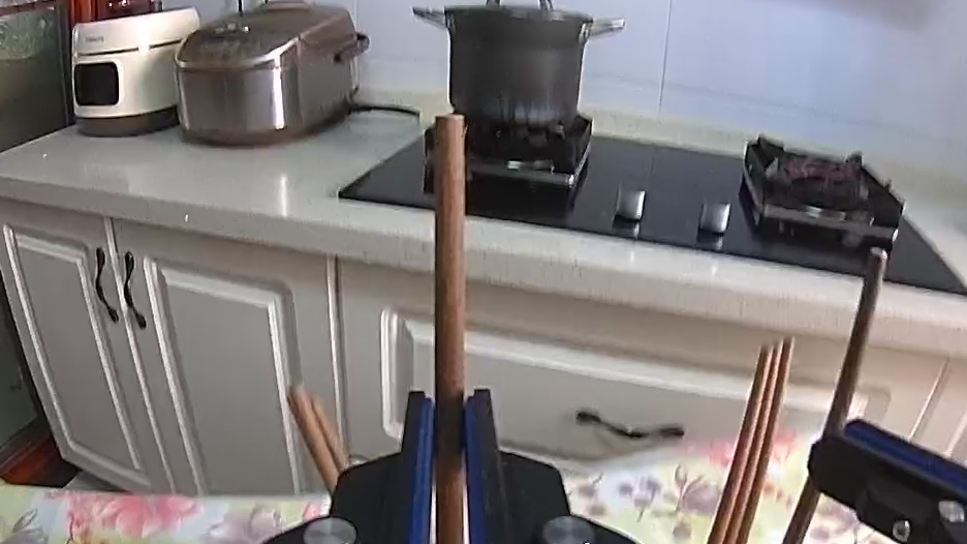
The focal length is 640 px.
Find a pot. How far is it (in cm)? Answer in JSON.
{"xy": [518, 58], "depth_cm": 80.9}
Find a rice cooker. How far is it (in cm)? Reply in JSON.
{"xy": [122, 53], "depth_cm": 99.4}
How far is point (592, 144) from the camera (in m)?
1.048
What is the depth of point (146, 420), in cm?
103.2
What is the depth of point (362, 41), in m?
1.125
